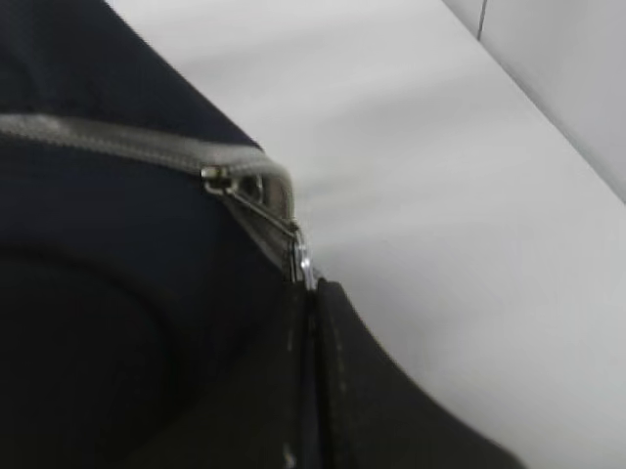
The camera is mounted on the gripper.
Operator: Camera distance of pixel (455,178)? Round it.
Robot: Approx. 13 in
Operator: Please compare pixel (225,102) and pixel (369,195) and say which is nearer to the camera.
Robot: Pixel (369,195)
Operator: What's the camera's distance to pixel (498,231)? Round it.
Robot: Approx. 11 in
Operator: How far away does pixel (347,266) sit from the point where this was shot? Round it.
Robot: Approx. 11 in
